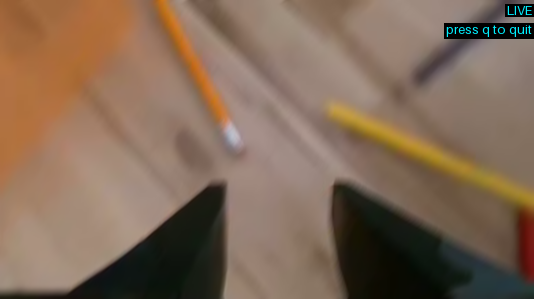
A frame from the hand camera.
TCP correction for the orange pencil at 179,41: Left by 5 cm, then up by 0 cm.
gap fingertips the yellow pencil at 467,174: 18 cm.
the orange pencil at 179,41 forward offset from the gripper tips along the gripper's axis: 20 cm.
